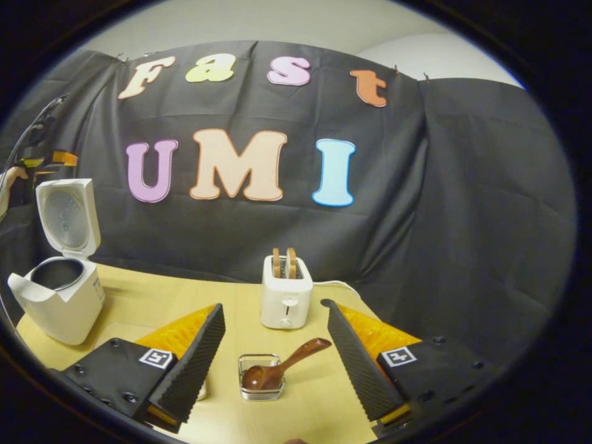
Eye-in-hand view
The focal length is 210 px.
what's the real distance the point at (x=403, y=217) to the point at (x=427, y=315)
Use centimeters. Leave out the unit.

55.2

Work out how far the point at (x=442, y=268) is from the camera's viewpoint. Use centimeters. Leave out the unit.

70.4

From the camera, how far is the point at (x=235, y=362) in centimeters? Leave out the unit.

34.6

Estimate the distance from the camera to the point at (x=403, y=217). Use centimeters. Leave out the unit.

87.6

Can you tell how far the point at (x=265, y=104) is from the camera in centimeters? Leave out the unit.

75.8

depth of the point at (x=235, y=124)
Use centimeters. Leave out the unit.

74.3

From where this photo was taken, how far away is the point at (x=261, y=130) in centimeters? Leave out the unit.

77.2

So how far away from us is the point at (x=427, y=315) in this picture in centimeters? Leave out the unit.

68.1

